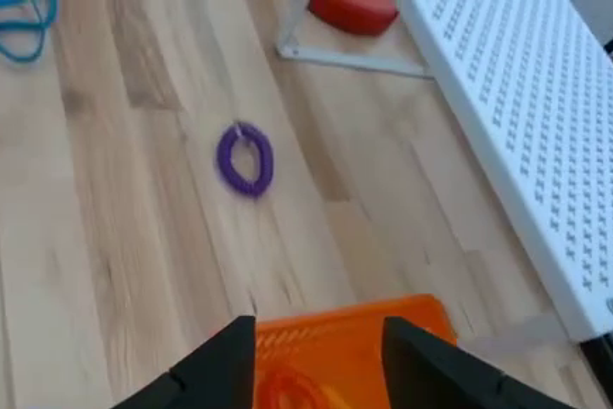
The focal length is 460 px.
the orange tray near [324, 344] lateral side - right
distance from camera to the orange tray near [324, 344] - 0.283 m
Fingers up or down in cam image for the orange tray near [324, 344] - down
